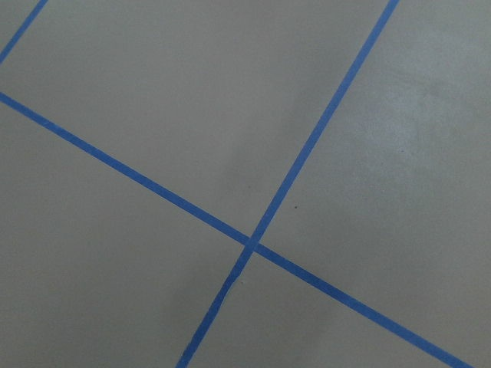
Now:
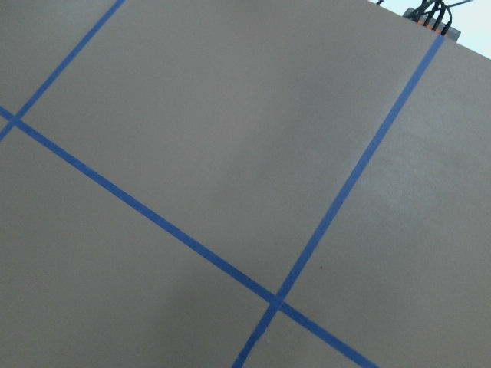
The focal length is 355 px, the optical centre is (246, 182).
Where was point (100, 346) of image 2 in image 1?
[79, 298]
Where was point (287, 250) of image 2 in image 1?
[260, 192]
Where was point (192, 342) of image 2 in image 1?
[169, 288]
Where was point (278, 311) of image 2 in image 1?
[254, 253]
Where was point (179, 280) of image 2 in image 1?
[153, 229]
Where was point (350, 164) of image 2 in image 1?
[323, 101]
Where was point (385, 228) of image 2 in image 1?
[361, 163]
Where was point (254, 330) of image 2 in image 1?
[230, 272]
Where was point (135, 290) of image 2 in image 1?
[110, 241]
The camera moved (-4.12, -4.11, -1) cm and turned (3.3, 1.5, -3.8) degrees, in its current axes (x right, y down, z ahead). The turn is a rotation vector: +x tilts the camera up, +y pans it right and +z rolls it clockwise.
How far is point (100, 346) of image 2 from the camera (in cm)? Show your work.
Match in image 1: (79, 298)
Lens distortion: small
With the camera's turn undone = (79, 298) rotated by (-3.3, -1.5, 3.8) degrees = (56, 311)
Shift in x = 56 − 100 = -44 px
Pixels from centre = 56 − 246 = -190 px
Depth = (focal length × move right − pixels from centre × move ahead) ÷ shift = (355 × (-4.12) − (-190) × (-1)) ÷ (-44) = (-1462.6 − 190) ÷ (-44) = -1652.6 ÷ (-44) = 37.6 cm
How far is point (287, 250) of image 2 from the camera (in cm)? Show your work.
Match in image 1: (260, 192)
Lens distortion: small
With the camera's turn undone = (260, 192) rotated by (-3.3, -1.5, 3.8) degrees = (249, 213)
Shift in x = 249 − 287 = -38 px
Pixels from centre = 249 − 246 = 3 px
Depth = (focal length × move right − pixels from centre × move ahead) ÷ shift = (355 × (-4.12) − 3 × (-1)) ÷ (-38) = (-1462.6 − (-3)) ÷ (-38) = -1459.6 ÷ (-38) = 38.4 cm
